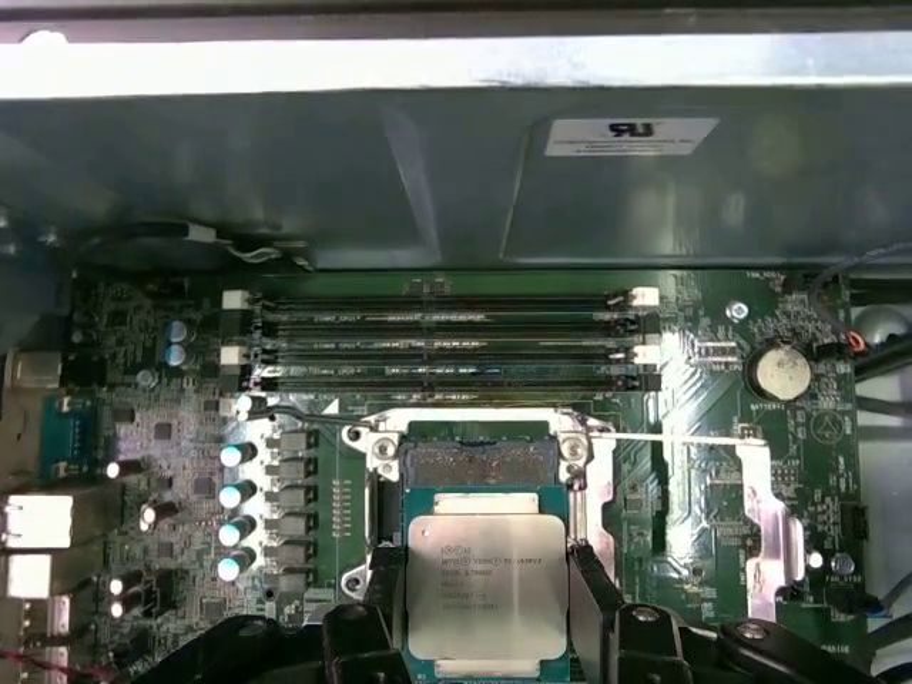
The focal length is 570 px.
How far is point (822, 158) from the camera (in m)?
0.12
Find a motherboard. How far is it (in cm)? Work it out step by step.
Position in the image: (287, 426)
Edge pixels: (109, 475), (858, 475)
Size in the image = 858 - 109 = 749 px
True size: about 27.8 cm
Depth = focal length * true size / size in the image = 570 * 27.8 / 749 = 21.2 cm
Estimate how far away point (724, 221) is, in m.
0.17
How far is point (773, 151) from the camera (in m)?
0.12
